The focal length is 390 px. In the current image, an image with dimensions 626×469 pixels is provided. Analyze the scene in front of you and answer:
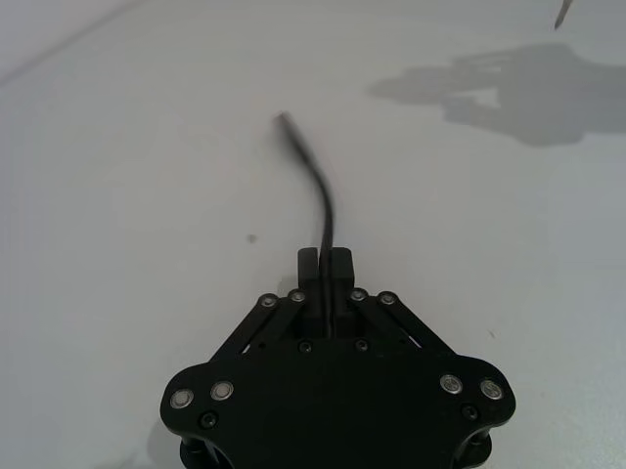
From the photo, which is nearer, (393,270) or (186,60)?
(393,270)

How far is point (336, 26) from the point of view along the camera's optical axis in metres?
0.338

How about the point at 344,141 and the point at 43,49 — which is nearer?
the point at 344,141

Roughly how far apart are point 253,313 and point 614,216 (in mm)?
178

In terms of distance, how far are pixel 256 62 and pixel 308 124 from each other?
0.333 feet

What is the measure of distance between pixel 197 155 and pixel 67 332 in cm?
12.9

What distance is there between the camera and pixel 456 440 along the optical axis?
0.087 metres

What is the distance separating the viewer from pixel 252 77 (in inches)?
11.98

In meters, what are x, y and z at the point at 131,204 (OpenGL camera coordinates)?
(-0.109, 0.019, -0.232)

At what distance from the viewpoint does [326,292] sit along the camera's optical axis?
156 millimetres

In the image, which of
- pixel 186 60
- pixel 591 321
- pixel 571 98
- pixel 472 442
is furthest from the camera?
pixel 186 60

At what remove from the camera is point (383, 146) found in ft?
0.778

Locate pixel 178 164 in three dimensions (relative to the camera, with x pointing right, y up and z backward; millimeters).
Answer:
(-87, 47, -252)

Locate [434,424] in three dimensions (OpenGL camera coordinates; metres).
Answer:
(0.029, -0.045, -0.091)

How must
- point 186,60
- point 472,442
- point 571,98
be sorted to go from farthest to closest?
point 186,60 > point 571,98 > point 472,442

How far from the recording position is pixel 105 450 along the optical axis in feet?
0.497

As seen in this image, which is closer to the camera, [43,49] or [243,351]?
[243,351]

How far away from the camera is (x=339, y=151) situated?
0.239 metres

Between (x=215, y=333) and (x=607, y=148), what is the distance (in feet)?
0.760

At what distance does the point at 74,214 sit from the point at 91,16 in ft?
0.931

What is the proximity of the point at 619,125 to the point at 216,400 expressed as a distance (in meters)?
0.260

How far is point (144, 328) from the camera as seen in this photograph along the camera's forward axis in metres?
0.181

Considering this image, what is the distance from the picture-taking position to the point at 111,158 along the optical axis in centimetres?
26.3
